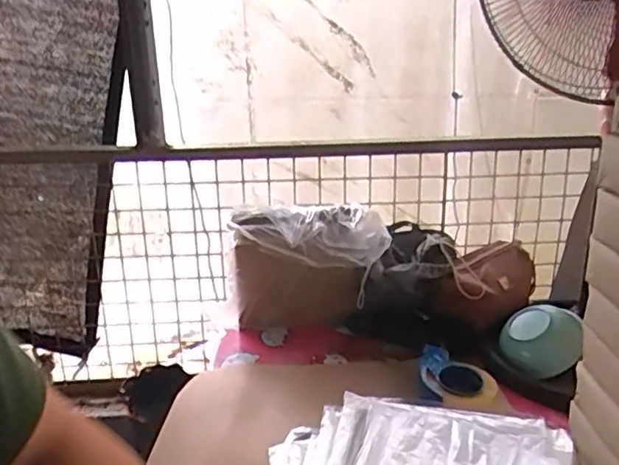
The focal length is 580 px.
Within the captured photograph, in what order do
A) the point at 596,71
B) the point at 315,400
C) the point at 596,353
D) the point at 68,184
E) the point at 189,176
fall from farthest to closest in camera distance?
the point at 68,184, the point at 189,176, the point at 315,400, the point at 596,71, the point at 596,353

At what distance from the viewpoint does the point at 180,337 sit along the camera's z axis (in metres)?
1.332

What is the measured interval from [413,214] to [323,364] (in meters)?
0.406

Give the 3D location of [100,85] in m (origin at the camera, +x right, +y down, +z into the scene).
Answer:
(-0.511, -0.360, 1.427)

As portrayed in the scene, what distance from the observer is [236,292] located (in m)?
1.284

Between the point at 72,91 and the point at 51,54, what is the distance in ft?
0.346

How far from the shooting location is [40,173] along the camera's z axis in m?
1.367

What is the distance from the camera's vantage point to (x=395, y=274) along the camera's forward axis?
1191 mm

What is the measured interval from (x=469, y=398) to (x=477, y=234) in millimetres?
484

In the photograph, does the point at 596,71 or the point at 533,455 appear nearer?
the point at 533,455

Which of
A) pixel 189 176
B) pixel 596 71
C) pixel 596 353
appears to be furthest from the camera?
pixel 189 176

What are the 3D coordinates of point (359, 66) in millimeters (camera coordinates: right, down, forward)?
(178, -593, 2084)

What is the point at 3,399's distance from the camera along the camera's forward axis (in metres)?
0.311

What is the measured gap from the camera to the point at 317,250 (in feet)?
3.864

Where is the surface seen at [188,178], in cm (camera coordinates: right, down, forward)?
(-25.6, -11.4, 123.2)

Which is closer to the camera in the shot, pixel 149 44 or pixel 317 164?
pixel 149 44

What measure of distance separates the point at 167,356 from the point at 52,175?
1.638ft

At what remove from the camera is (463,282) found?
1.170 meters

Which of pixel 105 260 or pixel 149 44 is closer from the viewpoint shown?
pixel 149 44

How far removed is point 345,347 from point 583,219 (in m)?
0.567

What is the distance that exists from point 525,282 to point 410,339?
0.934 ft

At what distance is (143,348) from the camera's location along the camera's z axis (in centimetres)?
134.0

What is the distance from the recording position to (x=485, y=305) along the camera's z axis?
3.789 ft
